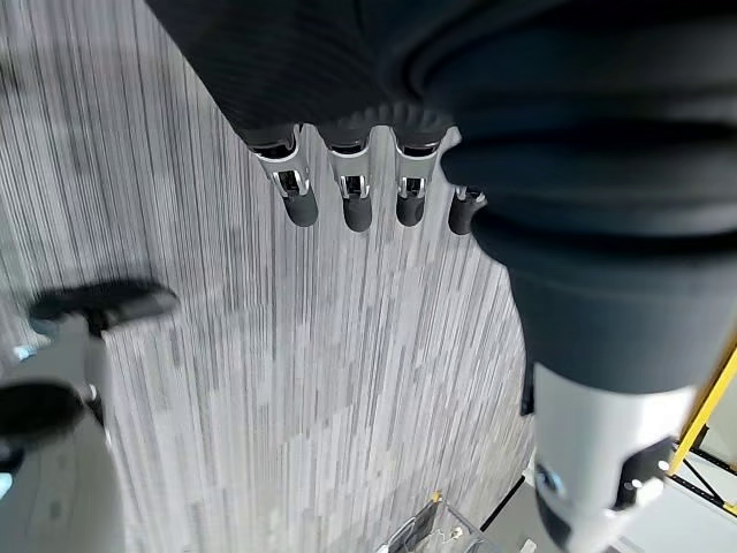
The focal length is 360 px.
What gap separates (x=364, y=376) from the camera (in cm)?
100.2

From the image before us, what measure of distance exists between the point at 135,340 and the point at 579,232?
26.59 inches

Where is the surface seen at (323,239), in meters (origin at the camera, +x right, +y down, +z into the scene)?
(-0.108, -0.118, 0.728)

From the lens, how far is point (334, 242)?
750 millimetres

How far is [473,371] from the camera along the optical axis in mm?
1526

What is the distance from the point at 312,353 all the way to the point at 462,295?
0.593m

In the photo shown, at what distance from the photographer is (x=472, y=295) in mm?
1267

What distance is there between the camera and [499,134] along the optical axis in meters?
0.058

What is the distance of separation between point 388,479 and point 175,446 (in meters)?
0.872

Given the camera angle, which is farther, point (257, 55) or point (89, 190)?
point (89, 190)

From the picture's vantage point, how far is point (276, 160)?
13.2 centimetres

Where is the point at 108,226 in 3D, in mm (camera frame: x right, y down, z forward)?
(-369, -98, 499)

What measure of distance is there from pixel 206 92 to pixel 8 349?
17.36 inches

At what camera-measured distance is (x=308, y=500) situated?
104.9cm

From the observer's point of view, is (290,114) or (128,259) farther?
(128,259)

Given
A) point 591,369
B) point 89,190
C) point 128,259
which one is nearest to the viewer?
point 591,369

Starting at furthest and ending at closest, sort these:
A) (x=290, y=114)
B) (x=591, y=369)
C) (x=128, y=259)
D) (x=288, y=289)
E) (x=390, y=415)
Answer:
1. (x=390, y=415)
2. (x=288, y=289)
3. (x=128, y=259)
4. (x=290, y=114)
5. (x=591, y=369)

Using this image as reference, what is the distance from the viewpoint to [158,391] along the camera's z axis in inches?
25.04

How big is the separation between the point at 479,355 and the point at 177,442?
3.786 ft

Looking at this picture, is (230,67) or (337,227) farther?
(337,227)

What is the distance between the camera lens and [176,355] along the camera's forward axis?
2.071 feet

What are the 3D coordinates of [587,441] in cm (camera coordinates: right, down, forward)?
(3.7, 2.5, 6.4)

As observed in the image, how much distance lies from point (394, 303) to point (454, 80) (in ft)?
2.988
